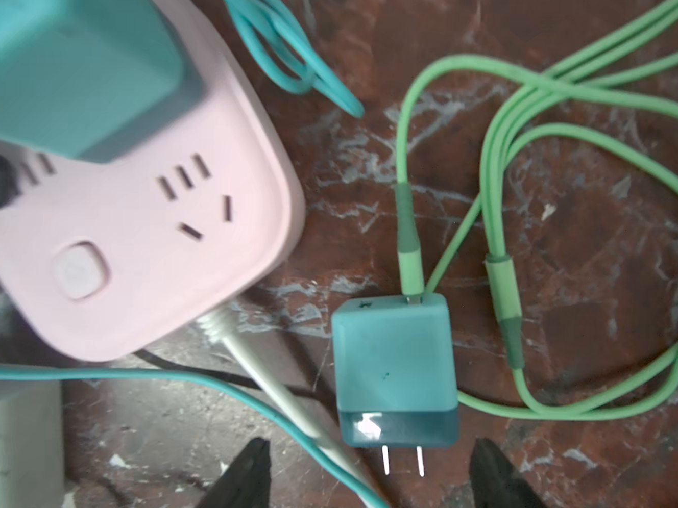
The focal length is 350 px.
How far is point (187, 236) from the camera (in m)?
0.109
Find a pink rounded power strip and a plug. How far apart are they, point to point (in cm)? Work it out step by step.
Pink rounded power strip: pixel (125, 243), depth ≈ 10.9 cm
Plug: pixel (394, 345), depth ≈ 11.2 cm
Gap in the image plane ≈ 9.1 cm
Depth gap = 11.2 − 10.9 = 0.3 cm
Straight-line distance = √(gap in the image plane² + depth gap²) = √(9.1² + 0.3²) = 9.1 cm
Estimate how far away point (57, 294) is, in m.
0.111
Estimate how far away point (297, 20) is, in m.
0.130
